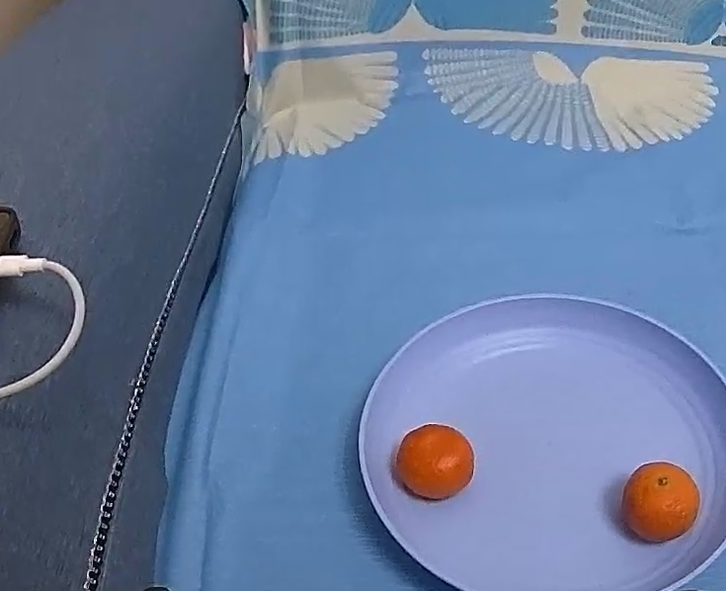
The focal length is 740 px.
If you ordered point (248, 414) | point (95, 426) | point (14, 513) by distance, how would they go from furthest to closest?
point (248, 414) > point (95, 426) > point (14, 513)

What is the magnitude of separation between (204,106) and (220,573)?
35.4cm

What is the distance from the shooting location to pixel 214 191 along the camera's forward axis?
0.543 meters

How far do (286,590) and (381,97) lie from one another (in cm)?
47.5

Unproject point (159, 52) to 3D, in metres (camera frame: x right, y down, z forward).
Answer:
(-0.153, -0.185, 0.518)

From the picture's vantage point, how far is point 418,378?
401 millimetres

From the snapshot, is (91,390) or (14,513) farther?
(91,390)

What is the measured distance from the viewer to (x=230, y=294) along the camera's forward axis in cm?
48.1

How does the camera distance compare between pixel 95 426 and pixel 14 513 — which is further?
pixel 95 426

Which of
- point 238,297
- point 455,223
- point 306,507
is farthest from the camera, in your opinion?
point 455,223

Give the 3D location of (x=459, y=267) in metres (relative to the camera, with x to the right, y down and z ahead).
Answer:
(0.065, -0.019, 0.493)

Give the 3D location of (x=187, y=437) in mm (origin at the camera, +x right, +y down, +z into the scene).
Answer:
(-98, 76, 395)

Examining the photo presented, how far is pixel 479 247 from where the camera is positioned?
0.507 metres

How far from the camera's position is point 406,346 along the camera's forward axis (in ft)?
1.316

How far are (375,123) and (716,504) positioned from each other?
17.60 inches

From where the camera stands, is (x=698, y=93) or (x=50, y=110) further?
(x=698, y=93)

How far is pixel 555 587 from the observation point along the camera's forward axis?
1.007 ft

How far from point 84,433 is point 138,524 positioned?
54 millimetres

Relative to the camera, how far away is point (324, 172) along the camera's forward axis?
59.8 cm

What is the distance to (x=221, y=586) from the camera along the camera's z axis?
326 mm

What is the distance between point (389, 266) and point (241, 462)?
17.9 centimetres

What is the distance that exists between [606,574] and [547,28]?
20.78 inches

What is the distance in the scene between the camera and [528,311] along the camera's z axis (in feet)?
1.382
